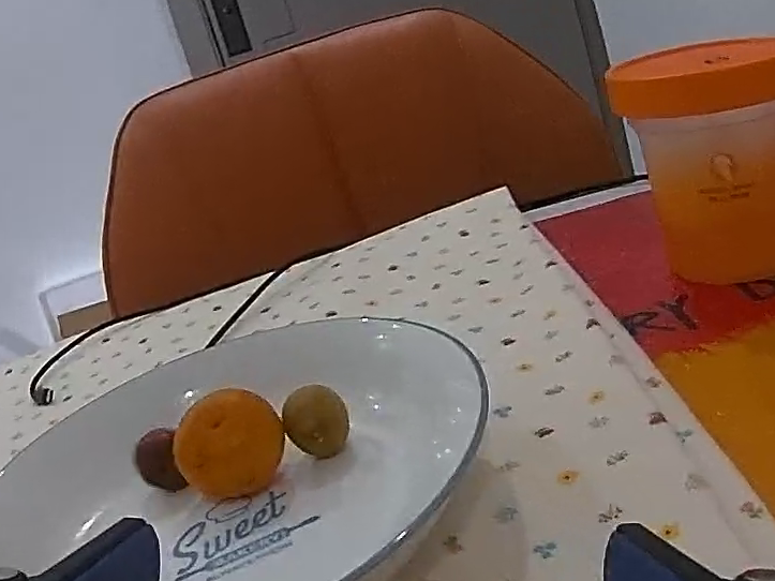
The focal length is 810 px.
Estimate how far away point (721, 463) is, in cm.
23.8
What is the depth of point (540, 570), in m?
0.23
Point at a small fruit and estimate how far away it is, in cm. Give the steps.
Pixel: (226, 451)
Opposite edges: (205, 493), (254, 394)
Size in the image = √((254 − 205)² + (493 − 394)²) = 110 px
True size ≈ 4.3 cm
Distance = focal length × true size / size in the image = 810 × 4.3 / 110 = 31.7 cm
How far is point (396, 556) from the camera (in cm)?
20.1
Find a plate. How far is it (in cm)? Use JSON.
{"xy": [262, 571], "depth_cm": 26.1}
